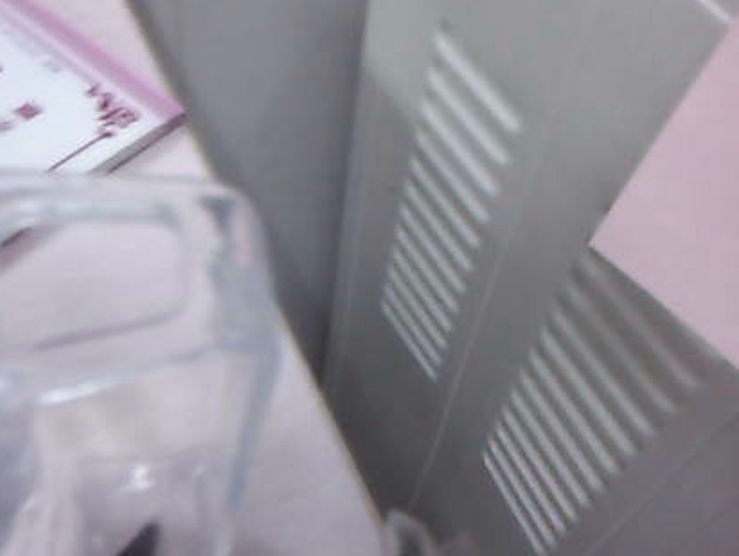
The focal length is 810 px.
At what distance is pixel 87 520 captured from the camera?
14.4cm

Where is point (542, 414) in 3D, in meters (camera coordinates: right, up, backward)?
(0.062, -0.049, -0.300)

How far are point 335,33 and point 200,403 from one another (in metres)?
0.232

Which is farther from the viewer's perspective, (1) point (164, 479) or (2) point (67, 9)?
(2) point (67, 9)

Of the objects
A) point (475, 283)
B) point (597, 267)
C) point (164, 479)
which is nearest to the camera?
point (164, 479)

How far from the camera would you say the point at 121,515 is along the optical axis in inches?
5.68

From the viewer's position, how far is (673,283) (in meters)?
0.169

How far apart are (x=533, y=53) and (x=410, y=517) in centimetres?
32.9

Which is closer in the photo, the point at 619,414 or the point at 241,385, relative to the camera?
the point at 241,385

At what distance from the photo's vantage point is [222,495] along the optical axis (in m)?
0.146

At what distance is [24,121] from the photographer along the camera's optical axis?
0.600 feet

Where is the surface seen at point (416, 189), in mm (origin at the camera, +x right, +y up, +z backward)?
(19, 36, -329)

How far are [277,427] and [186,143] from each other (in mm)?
76

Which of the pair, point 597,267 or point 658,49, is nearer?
point 658,49

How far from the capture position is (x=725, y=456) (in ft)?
0.716

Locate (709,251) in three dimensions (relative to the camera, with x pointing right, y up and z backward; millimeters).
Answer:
(67, 5, -163)

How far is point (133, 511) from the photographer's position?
144 millimetres

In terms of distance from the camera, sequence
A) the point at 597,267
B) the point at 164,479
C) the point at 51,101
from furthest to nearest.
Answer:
1. the point at 597,267
2. the point at 51,101
3. the point at 164,479

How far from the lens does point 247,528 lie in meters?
0.144

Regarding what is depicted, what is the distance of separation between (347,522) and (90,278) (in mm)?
72

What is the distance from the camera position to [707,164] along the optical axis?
164mm

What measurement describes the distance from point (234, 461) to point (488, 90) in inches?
6.04

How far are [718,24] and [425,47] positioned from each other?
4.92 inches
